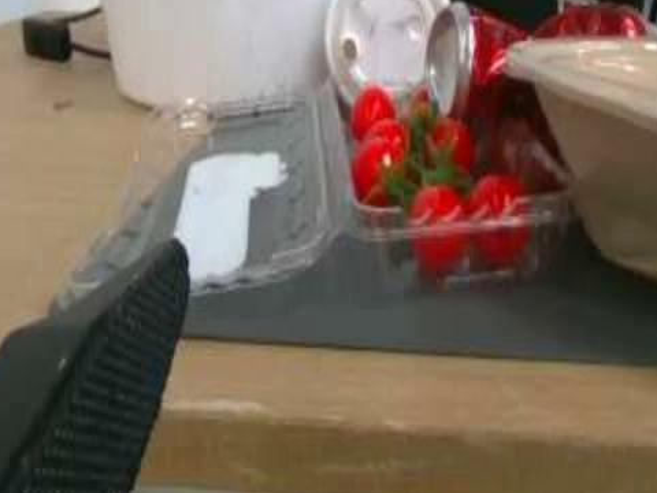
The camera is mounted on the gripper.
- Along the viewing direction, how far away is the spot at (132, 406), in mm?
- Roughly 101 mm
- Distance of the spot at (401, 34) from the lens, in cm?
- Roughly 44.0 cm
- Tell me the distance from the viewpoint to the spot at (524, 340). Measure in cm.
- Roughly 23.9 cm
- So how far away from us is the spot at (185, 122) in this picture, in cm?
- Roughly 43.8 cm
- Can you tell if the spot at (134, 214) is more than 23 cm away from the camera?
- Yes
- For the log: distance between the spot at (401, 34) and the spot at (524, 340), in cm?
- Roughly 24.1 cm
